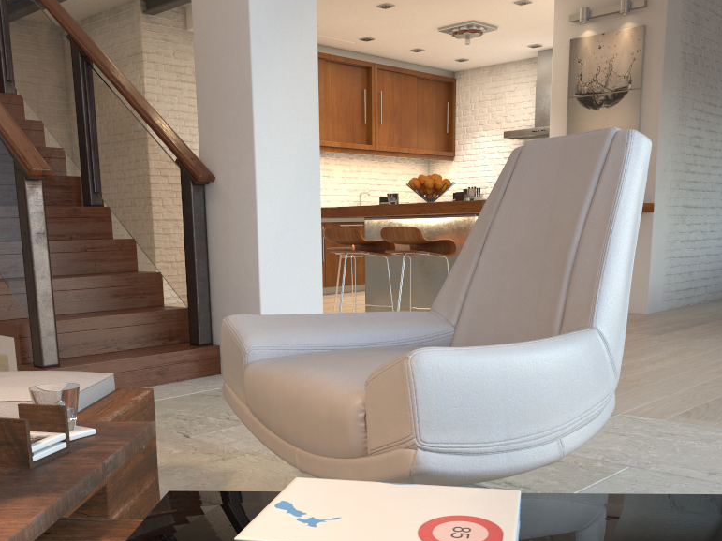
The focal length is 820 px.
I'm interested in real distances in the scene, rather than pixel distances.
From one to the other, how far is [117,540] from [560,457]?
0.97 metres

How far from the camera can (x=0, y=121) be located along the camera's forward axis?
12.4 ft

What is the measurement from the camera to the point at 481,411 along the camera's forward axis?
1.58m

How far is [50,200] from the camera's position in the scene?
4992mm

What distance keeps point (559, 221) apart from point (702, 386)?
2.11 metres

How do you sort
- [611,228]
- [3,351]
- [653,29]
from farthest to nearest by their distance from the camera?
[653,29] → [3,351] → [611,228]

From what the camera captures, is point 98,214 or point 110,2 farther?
point 110,2

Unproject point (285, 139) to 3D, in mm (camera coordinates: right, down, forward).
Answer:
(-382, -640, 4247)

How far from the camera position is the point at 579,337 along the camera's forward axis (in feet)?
6.09

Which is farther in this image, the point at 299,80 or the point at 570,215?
the point at 299,80

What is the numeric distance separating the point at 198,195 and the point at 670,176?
180 inches

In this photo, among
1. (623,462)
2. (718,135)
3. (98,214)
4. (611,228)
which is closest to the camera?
(611,228)

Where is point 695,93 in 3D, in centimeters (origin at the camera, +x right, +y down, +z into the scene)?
(288, -149, 754)

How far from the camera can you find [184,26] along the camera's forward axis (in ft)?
29.4

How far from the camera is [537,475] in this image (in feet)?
8.14

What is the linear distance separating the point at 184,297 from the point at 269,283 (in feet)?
1.91

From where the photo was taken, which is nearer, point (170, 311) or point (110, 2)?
point (170, 311)

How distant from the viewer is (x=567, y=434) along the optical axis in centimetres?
175

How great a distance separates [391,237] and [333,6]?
3.48m

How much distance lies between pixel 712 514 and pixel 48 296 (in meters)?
3.22

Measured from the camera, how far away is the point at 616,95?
23.9ft

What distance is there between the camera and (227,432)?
307 cm

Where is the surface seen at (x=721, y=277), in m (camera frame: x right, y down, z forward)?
(3.57, 0.09, 8.36)
